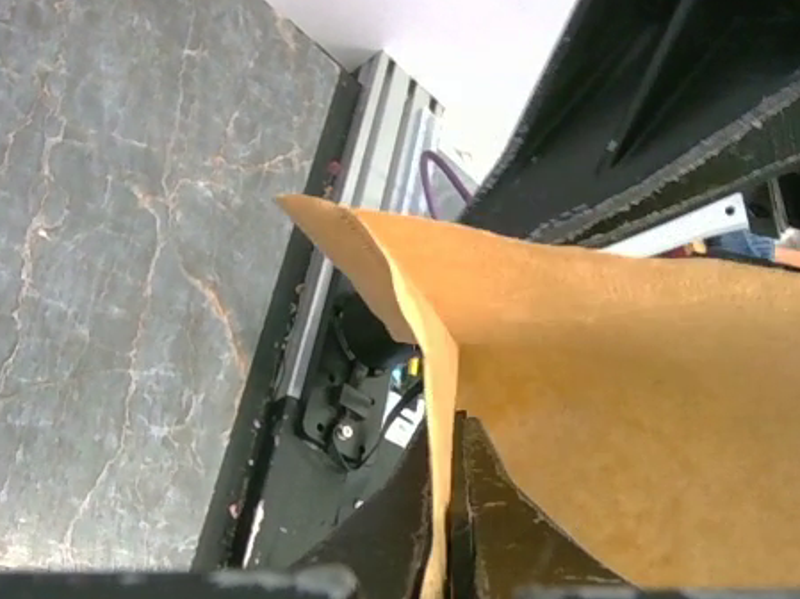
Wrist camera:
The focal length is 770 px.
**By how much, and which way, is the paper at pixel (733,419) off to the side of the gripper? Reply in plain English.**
The arm's lateral step to align the jaws with the paper at pixel (733,419) is 0.051m to the right.

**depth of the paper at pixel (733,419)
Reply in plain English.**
The distance between the lens and the paper at pixel (733,419) is 0.139m.

